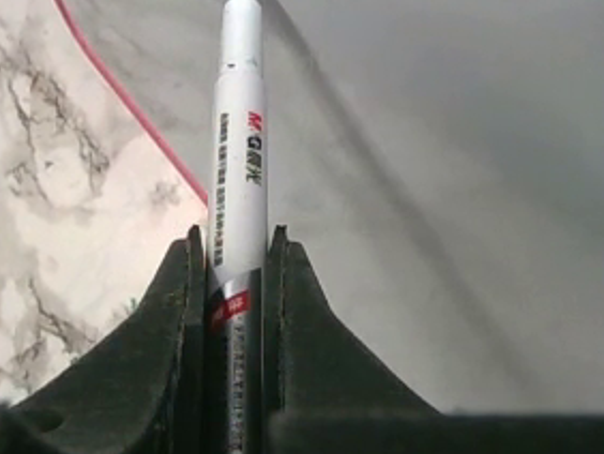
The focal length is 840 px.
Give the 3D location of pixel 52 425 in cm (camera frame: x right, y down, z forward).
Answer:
(-2.0, 1.6, 6.9)

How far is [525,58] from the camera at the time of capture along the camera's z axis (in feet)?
0.413

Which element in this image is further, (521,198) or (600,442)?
(521,198)

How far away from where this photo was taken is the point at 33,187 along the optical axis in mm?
424

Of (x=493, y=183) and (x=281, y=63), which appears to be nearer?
(x=493, y=183)

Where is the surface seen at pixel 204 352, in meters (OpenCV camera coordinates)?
(-0.011, 0.014, 0.097)

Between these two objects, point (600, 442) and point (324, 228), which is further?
point (324, 228)

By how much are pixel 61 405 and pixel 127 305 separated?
320mm

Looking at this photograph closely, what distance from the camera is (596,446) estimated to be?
0.034 meters

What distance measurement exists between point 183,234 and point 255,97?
0.242 m

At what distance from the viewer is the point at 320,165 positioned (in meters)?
0.224

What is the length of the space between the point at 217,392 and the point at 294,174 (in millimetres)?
156

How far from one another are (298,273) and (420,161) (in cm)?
6.1

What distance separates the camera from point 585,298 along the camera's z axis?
0.159 m

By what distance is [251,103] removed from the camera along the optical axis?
15.2cm

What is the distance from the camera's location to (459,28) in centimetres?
13.5

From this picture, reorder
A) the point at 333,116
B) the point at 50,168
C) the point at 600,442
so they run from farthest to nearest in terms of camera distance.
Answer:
the point at 50,168, the point at 333,116, the point at 600,442

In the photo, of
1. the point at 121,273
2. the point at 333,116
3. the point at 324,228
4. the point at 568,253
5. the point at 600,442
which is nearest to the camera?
the point at 600,442

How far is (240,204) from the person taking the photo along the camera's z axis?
138 mm

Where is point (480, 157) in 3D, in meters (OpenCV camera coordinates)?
(0.033, -0.013, 0.156)

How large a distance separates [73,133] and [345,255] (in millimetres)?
221

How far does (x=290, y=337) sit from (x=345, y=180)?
12.2cm

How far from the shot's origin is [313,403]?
8.0cm
